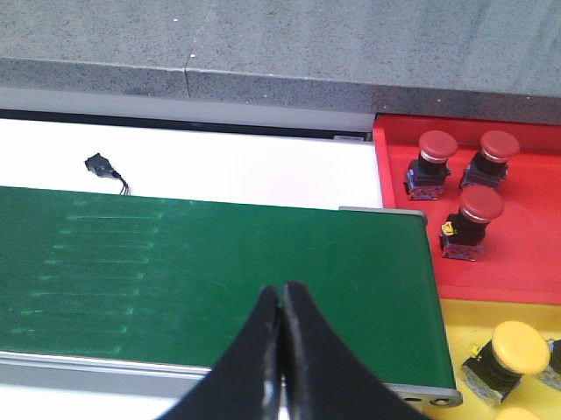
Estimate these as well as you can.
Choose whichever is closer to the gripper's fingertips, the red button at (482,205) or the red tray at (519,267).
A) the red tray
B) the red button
B)

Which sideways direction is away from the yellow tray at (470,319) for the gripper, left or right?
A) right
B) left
B)

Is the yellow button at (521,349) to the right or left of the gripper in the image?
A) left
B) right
B)

